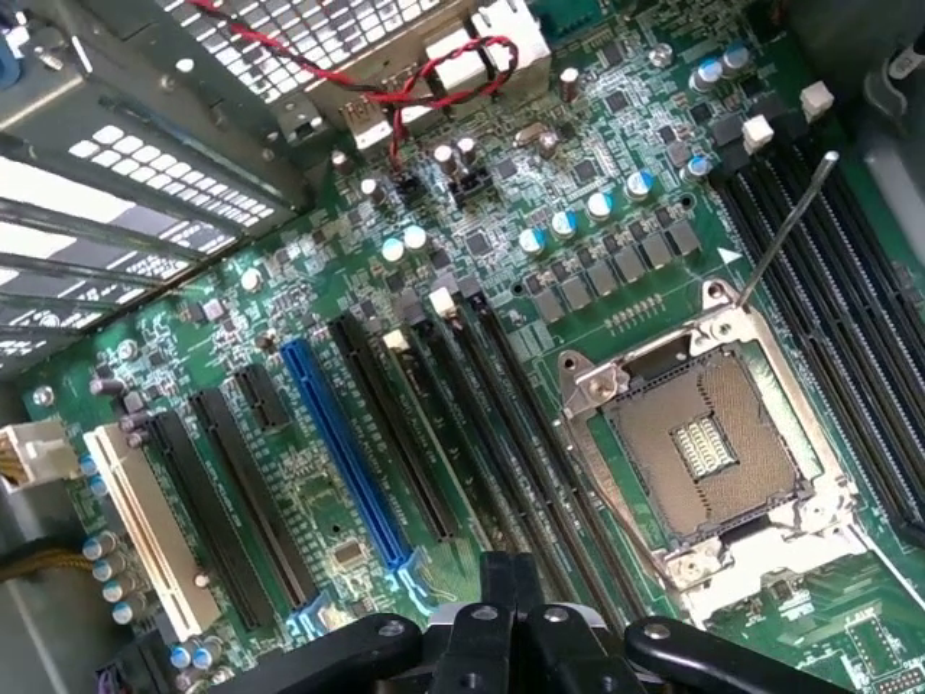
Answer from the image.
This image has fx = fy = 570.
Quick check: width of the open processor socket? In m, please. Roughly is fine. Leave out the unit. 0.08
